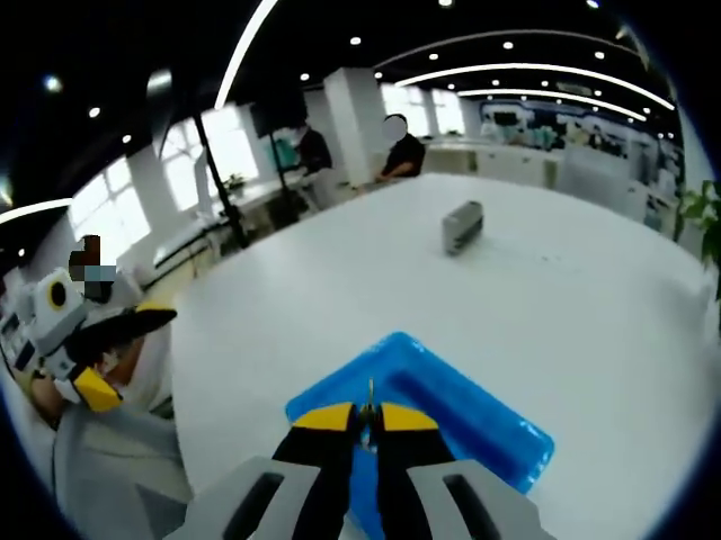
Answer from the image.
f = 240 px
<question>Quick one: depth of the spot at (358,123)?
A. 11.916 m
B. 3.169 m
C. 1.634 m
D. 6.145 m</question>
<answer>B. 3.169 m</answer>
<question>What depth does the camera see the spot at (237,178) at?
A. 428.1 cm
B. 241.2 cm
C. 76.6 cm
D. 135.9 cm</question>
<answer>B. 241.2 cm</answer>
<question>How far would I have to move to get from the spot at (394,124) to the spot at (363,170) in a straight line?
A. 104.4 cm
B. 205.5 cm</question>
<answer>B. 205.5 cm</answer>
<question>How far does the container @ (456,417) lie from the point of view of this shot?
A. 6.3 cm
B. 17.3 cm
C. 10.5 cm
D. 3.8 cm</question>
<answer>B. 17.3 cm</answer>
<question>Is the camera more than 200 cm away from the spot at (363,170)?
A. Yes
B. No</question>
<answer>A. Yes</answer>
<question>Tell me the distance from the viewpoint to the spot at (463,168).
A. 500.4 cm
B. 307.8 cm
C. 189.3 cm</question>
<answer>B. 307.8 cm</answer>
